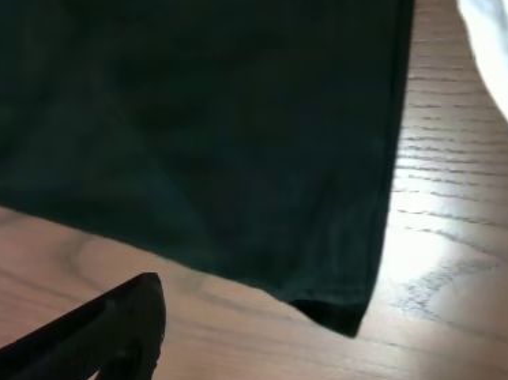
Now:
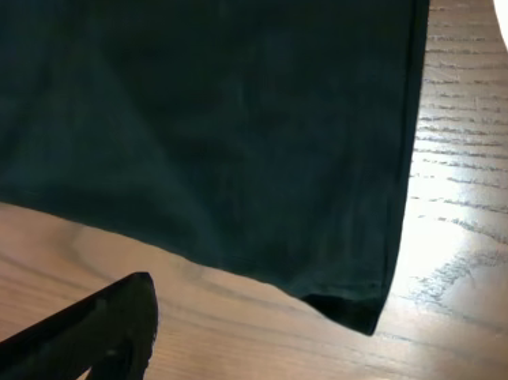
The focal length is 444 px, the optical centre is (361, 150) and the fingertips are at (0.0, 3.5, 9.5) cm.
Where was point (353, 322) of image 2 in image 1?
[338, 325]
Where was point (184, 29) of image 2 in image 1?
[182, 52]
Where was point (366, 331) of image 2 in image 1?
[353, 335]
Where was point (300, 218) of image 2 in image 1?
[290, 228]
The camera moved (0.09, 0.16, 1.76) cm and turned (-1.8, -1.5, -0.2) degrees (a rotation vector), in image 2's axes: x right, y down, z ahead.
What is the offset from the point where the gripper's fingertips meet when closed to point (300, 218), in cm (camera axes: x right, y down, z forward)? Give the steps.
Match in image 1: (290, 228)
Lens distortion: small
With the camera's turn undone = (290, 228) rotated by (1.8, 1.5, 0.2) degrees = (302, 213)
Disparity in y = 213 - 218 = -5 px, too small to triangulate
Estimated depth ≈ 21.9 cm
Right of the camera = (x - centre x) · depth / focal length = (300 - 361) · 21.9 / 444 = -3.0 cm
Down from the camera = (y - centre y) · depth / focal length = (218 - 150) · 21.9 / 444 = 3.4 cm
Offset = (right, down, depth) - fingertips = (-3.0, 3.4, 21.9) - (0.0, 3.5, 9.5) = (-3.0, -0.1, 12.4) cm
Is that point where the fingertips would close? no
